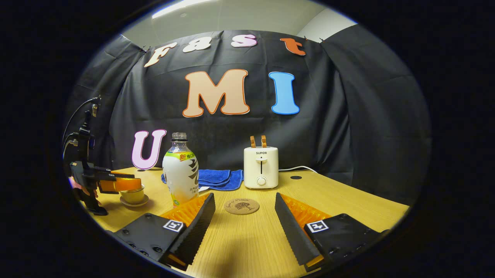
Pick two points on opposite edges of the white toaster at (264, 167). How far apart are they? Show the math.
Physical span ≈ 11.8 cm
Opposite edges: (244, 167), (278, 167)
Apparent span = 278 - 244 = 34 px
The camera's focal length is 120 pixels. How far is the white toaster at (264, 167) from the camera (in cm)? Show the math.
Distance from the camera = focal length × physical span / apparent span = 120 × 11.8 / 34 = 41.6 cm
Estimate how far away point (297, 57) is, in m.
0.610
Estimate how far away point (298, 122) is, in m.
0.628
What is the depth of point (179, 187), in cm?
15.6
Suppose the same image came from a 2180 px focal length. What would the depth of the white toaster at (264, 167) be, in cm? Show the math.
Distance from the camera = focal length × physical span / apparent span = 2180 × 11.8 / 34 = 756.6 cm
